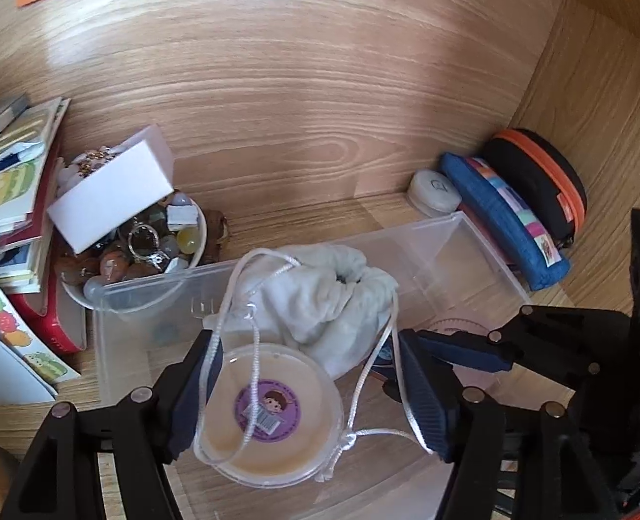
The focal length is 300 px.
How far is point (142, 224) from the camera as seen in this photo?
15.8cm

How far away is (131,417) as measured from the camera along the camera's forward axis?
0.061 m

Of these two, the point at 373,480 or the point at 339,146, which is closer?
the point at 373,480

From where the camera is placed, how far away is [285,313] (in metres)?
0.128

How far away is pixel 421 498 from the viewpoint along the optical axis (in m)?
0.150

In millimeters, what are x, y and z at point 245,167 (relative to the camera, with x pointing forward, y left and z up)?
(238, 61, 77)

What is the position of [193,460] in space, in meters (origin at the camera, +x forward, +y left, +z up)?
(0.142, 0.075, -0.122)

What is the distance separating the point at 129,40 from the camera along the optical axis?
11.9cm

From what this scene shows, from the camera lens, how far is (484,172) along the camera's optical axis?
308 mm

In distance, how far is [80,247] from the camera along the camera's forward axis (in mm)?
131

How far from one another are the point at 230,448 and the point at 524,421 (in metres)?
0.107

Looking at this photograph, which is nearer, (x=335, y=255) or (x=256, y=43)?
(x=335, y=255)

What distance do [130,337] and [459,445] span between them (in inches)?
7.07

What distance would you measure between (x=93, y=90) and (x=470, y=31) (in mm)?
328

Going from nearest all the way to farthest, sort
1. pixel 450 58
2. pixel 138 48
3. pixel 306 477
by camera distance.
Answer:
1. pixel 306 477
2. pixel 138 48
3. pixel 450 58

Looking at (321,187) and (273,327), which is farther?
(321,187)

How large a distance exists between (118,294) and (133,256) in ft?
0.106

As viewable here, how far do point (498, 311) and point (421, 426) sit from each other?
0.525 ft

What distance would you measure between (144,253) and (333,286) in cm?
11.4

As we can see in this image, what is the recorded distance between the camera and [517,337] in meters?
0.133

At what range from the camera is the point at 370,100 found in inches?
9.50

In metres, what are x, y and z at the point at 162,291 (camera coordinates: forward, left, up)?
(0.144, 0.084, -0.017)

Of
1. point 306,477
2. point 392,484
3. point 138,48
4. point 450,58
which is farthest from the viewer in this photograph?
point 450,58
